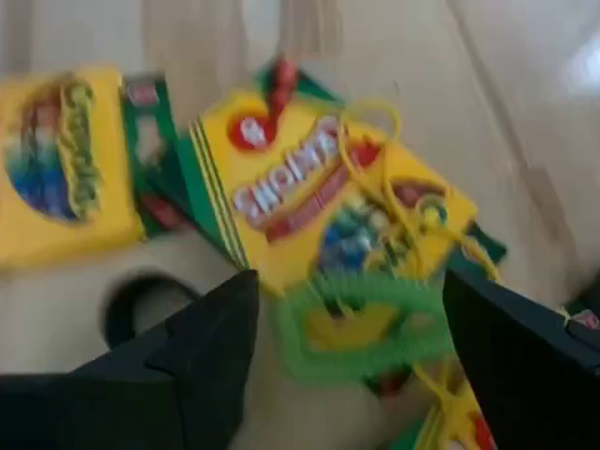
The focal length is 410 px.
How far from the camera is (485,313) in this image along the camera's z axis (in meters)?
0.08

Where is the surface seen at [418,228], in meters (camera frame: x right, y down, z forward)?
(0.040, 0.001, 0.137)

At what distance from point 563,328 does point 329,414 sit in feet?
0.26

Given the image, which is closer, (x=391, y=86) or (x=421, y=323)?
(x=421, y=323)

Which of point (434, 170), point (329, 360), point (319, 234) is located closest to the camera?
point (329, 360)

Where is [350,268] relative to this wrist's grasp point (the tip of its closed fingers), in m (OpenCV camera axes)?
(0.000, -0.004, 0.024)

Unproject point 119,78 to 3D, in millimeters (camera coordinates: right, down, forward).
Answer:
(-71, -58, 165)

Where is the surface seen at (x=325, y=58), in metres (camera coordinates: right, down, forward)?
(0.011, -0.072, 0.176)

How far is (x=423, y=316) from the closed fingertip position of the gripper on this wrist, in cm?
2.4

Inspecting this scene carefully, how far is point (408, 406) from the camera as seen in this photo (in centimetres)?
12.6

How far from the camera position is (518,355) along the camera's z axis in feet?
0.24

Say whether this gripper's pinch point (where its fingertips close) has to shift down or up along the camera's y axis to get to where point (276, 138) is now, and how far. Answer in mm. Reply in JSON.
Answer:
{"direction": "up", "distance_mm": 50}

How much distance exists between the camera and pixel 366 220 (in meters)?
0.14

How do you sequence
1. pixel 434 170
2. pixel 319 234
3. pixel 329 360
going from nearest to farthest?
pixel 329 360, pixel 319 234, pixel 434 170

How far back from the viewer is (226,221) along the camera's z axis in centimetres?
13.7

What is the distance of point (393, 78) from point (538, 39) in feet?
0.25

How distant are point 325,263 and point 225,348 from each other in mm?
58

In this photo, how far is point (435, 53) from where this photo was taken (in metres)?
0.18

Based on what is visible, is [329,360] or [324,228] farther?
[324,228]

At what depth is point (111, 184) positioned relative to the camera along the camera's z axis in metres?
0.14

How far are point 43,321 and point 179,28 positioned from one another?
0.13 m

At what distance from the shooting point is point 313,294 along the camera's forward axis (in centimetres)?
11.9

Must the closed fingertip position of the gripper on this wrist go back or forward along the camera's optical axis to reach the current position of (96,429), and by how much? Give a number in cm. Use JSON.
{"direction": "back", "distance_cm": 6.6}

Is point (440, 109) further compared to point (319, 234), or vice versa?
point (440, 109)

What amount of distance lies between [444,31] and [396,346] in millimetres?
146

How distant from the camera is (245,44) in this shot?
0.18m

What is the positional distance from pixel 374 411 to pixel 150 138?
126 millimetres
